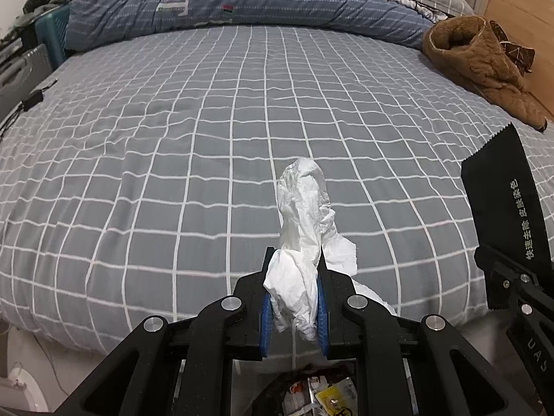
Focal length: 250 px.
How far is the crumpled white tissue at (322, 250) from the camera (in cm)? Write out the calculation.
Physical span ≈ 3.3 cm
Edge pixels: (280, 245), (356, 255)
Apparent span = √((356 - 280)² + (255 - 245)²) = 77 px
Distance from the camera = focal length × physical span / apparent span = 250 × 3.3 / 77 = 10.7 cm
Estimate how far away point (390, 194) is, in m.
0.270
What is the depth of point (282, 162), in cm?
29.5
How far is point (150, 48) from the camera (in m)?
0.589
